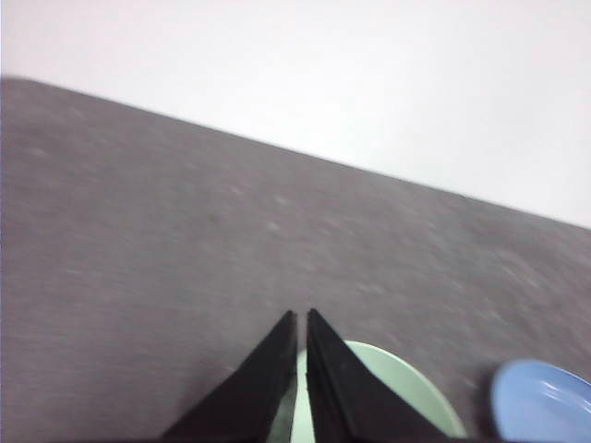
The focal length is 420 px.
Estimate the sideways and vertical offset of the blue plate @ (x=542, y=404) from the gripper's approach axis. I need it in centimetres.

24.0 centimetres to the right; 24.9 centimetres down

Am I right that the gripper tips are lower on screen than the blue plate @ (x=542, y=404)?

no

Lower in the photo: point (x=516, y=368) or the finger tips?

point (x=516, y=368)

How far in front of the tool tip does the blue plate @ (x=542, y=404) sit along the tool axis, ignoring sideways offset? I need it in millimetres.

227 millimetres

